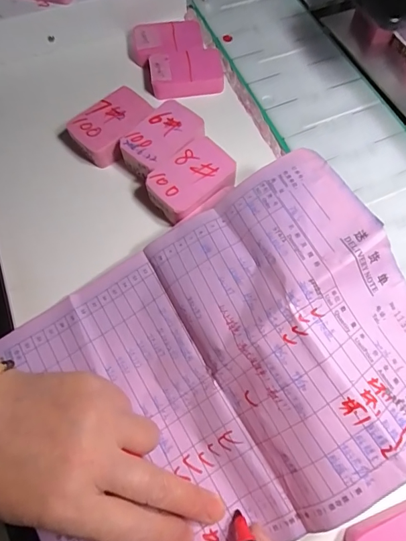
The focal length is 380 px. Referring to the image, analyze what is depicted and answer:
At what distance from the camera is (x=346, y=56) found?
0.38 m

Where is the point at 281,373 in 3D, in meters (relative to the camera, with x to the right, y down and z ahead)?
(0.047, 0.060, 0.229)

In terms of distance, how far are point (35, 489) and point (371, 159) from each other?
34.2 centimetres

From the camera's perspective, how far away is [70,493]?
204 mm

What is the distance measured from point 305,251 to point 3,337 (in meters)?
0.23

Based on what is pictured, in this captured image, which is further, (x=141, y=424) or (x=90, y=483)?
(x=141, y=424)

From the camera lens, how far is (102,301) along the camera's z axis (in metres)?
0.29

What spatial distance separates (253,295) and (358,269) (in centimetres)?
6.6

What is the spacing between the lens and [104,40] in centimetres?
40.6

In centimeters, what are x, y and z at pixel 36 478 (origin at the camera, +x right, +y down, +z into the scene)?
(-8.2, 10.3, 20.6)

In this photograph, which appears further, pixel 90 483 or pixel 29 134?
pixel 29 134

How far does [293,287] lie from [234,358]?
59 mm

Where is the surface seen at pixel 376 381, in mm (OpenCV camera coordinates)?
(101, 64, 222)

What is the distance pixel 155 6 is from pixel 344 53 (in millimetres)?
214

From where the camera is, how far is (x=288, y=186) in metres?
0.26

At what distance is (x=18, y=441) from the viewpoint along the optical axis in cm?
21.2

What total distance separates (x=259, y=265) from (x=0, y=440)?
0.17 metres

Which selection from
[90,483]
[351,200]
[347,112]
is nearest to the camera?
[90,483]

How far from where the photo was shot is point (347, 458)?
21.6cm

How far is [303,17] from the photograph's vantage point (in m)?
0.41

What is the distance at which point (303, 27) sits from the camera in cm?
40.0

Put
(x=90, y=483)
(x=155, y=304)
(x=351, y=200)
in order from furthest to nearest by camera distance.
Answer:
(x=155, y=304)
(x=351, y=200)
(x=90, y=483)

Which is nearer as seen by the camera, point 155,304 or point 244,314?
point 244,314
